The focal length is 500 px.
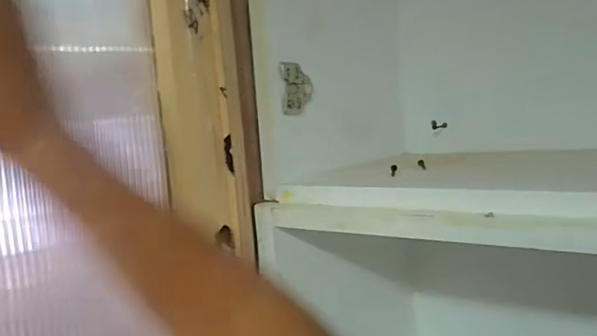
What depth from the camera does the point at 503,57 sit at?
549 mm

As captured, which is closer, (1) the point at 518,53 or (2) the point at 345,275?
(1) the point at 518,53

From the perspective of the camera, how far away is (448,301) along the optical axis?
771 mm

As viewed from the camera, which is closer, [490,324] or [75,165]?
[75,165]

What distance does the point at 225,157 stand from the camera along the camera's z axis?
478mm

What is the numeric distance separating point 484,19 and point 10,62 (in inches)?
19.34

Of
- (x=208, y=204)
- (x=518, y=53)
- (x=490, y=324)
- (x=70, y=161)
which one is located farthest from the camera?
(x=490, y=324)

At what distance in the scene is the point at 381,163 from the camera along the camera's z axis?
60.9 cm

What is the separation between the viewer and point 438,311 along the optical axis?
77.6 cm

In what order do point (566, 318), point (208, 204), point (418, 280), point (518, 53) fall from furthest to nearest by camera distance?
point (418, 280)
point (566, 318)
point (518, 53)
point (208, 204)

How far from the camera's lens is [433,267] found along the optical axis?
776 mm

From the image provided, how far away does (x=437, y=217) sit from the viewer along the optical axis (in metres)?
0.40

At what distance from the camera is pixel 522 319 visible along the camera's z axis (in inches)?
26.47

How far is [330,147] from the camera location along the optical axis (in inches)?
27.03

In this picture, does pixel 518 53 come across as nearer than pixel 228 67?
No

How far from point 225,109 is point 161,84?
2.51 inches

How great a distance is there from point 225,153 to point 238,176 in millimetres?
26

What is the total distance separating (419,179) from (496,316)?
287 millimetres

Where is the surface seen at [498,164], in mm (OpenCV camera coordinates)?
(197, -4, 491)

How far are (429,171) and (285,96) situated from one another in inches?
7.01

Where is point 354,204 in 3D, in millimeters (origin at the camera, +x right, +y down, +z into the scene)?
(53, 34, 471)

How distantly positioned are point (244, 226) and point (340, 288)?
0.25 meters

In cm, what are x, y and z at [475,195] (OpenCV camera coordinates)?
(15.5, 2.4, 43.8)
